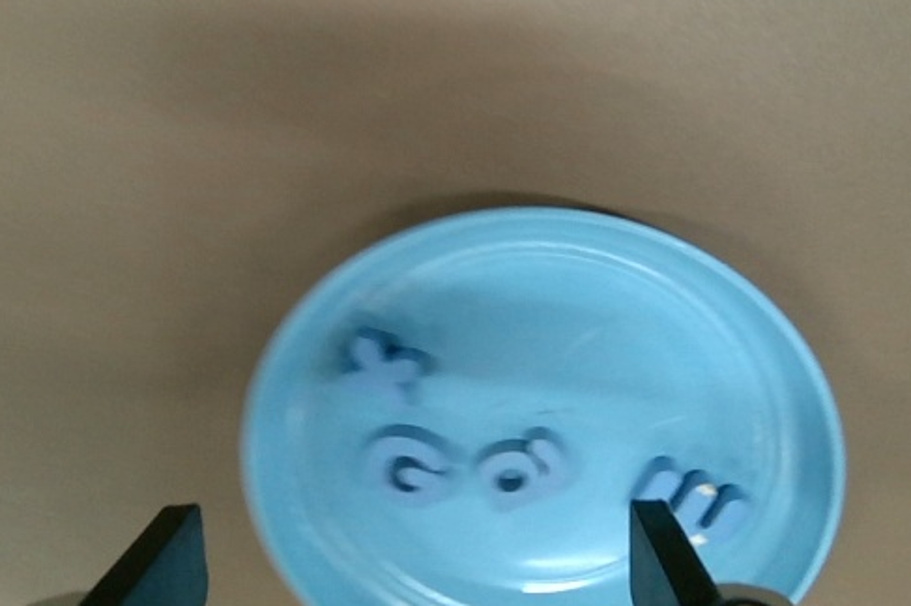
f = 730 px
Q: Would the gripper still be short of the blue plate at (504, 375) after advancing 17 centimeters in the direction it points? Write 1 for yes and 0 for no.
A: 0
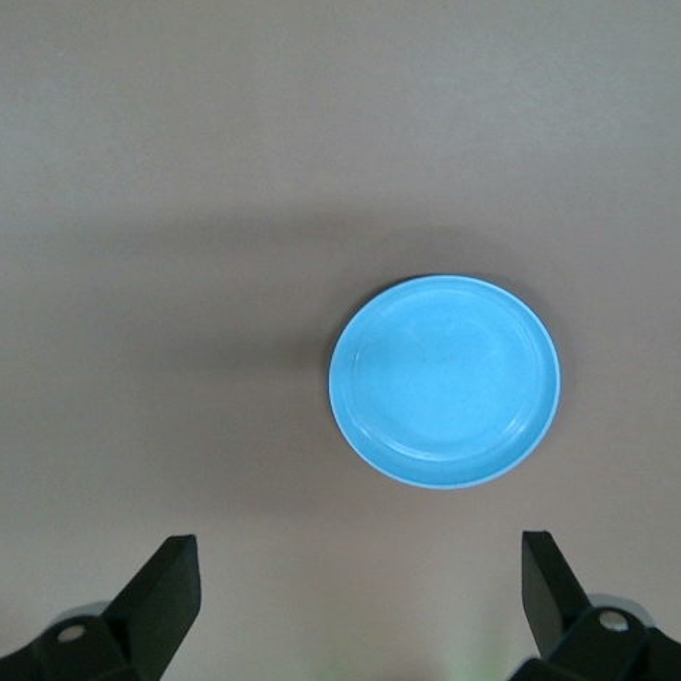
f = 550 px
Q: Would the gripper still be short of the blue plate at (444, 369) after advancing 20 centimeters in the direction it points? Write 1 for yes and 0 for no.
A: 1
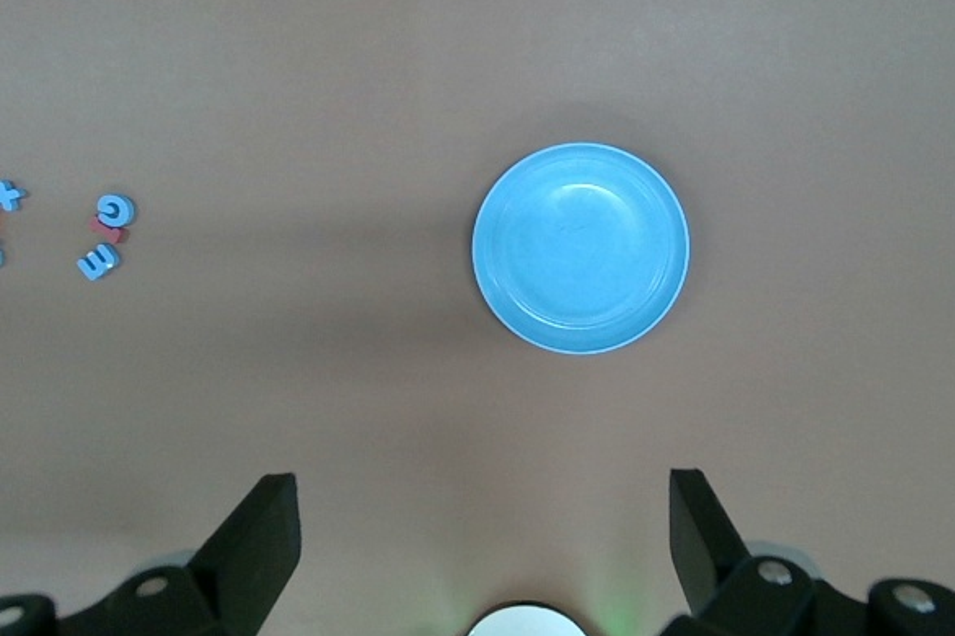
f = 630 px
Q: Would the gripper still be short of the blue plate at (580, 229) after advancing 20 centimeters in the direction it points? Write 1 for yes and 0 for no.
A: 1
